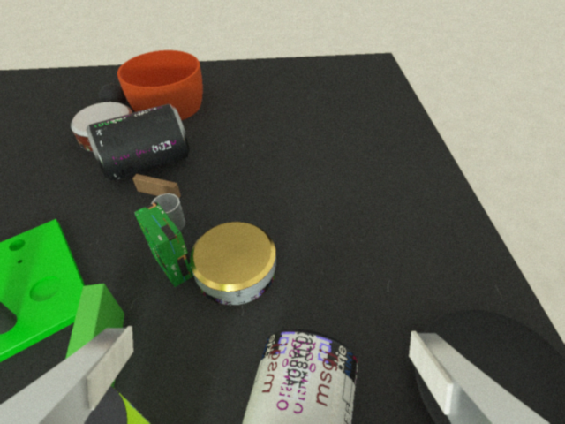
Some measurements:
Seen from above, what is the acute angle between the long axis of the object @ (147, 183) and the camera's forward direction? about 71 degrees
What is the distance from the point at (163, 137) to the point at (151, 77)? about 225 millimetres
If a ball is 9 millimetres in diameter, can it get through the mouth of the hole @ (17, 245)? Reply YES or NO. YES
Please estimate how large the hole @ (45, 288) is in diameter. about 29 millimetres
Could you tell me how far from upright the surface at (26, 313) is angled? about 90 degrees
